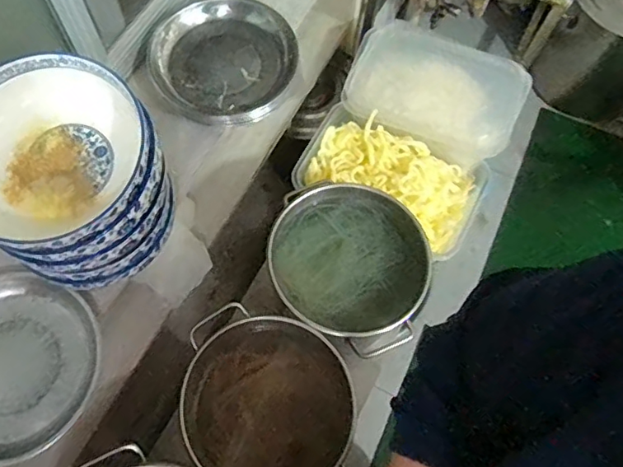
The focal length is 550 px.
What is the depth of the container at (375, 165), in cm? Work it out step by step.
Edges: (309, 142), (471, 222)
Real span ≈ 37.3 cm
Apparent span = sqrt((471 - 309)^2 + (222 - 142)^2) = 181 px
Depth = focal length * real span / apparent span = 550 * 37.3 / 181 = 113.3 cm
